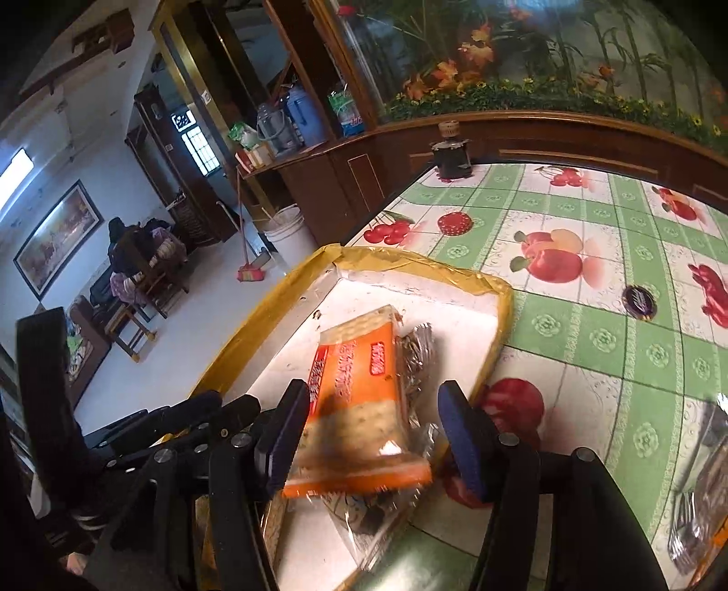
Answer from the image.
(1) For this image, determine the depth of the point at (531, 403). I need it in cm. Leave out the unit.
Solution: 15.0
(2) how far away is the point at (440, 154) from the camera in this shot
I need it in cm. Leave out the unit.
Solution: 38.3
(3) what depth is the point at (307, 223) at
I need it in cm. Leave out the unit.
Solution: 164.3
(4) Could you estimate how far the point at (343, 280) is from the camera, in cm? Leave out the unit.
Solution: 28.8
(5) Could you estimate how far the point at (295, 431) is from the camera, in cm? Leave out the unit.
Solution: 9.1
(6) The point at (550, 334) — depth, in cm? Leave out the unit.
Solution: 17.5
(7) what is distance of the point at (442, 225) to the camera
I need it in cm. Leave out the unit.
Solution: 30.0
(8) how far is the point at (440, 154) from the point at (531, 403) in real life
I need it in cm. Leave out the unit.
Solution: 38.6
